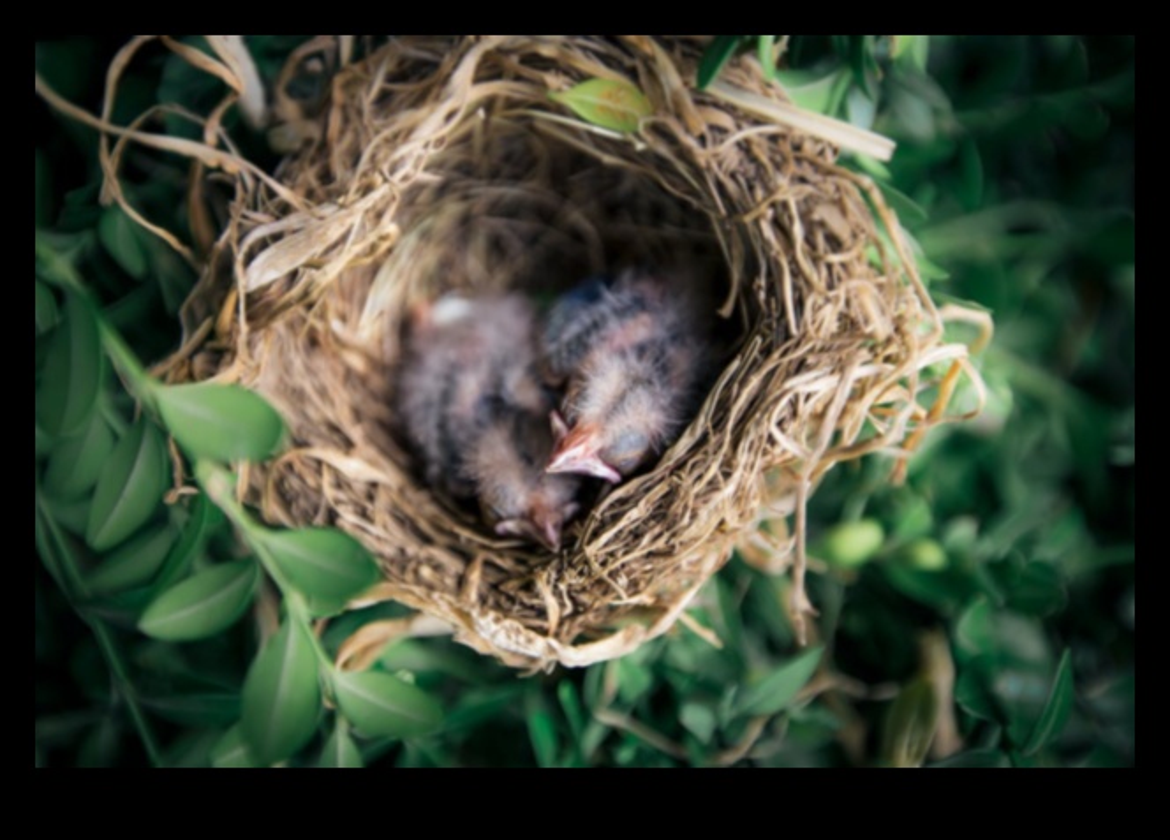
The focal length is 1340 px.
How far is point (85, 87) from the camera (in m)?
0.21
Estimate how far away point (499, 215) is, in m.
0.25
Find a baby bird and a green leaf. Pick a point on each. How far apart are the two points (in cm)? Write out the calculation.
Baby bird: at (485, 414), depth ≈ 24.6 cm
Green leaf: at (281, 696), depth ≈ 18.6 cm
Difference in the image plane ≈ 4.6 cm
Depth difference = 24.6 − 18.6 = 6.0 cm
Total distance = √(difference in the image plane² + depth difference²) = √(4.6² + 6.0²) = 7.6 cm
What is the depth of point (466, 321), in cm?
24.9
